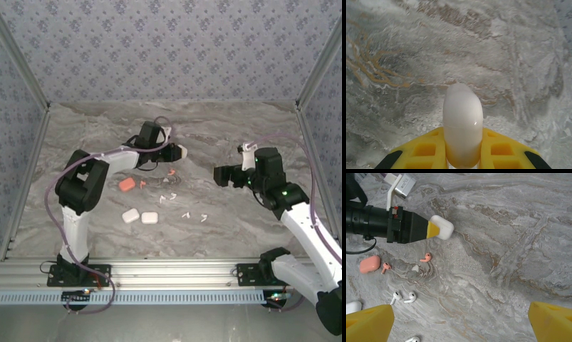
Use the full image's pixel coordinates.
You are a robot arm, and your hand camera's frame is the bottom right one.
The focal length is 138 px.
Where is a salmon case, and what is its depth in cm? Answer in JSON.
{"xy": [370, 264], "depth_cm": 37.9}
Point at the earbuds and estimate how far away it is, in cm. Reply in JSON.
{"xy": [409, 297], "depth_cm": 31.0}
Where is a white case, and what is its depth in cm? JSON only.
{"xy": [441, 227], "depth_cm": 28.6}
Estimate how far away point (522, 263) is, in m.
0.286
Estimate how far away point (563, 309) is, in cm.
7.6
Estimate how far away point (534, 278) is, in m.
0.267
